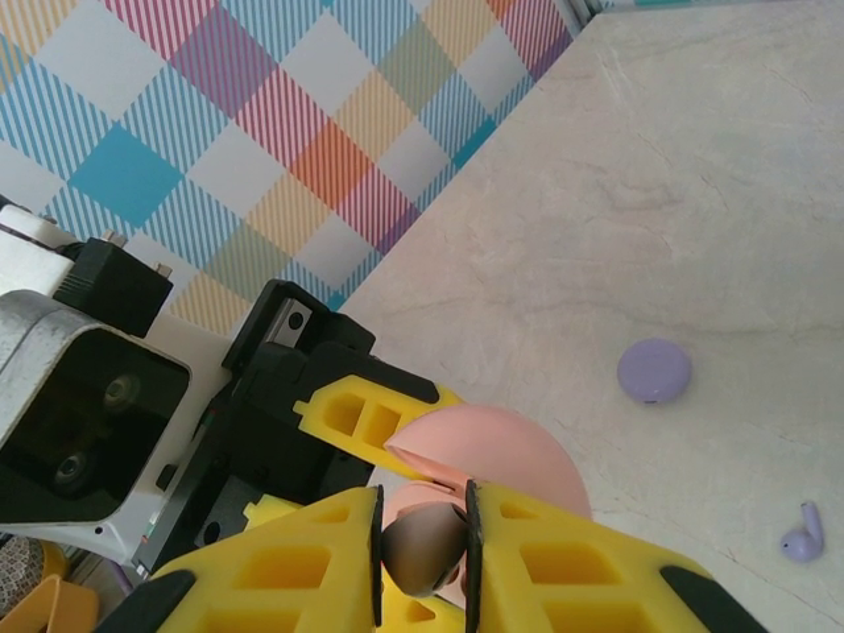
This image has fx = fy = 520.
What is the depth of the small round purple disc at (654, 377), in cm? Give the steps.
True size ≈ 4.8 cm
Endpoints: (654, 338), (654, 402)
Apparent size = 402 − 338 = 64 px
Depth = focal length × true size ÷ apparent size = 520 × 4.8 ÷ 64 = 39.0 cm
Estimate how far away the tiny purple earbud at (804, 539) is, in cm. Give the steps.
True size ≈ 2.7 cm
Endpoints: (793, 559), (818, 517)
Apparent size = √((818 − 793)² + (559 − 517)²) = 49 px
Depth = focal length × true size ÷ apparent size = 520 × 2.7 ÷ 49 = 28.7 cm
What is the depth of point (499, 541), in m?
0.068
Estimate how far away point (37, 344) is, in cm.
9.7
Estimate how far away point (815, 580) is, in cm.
27.3
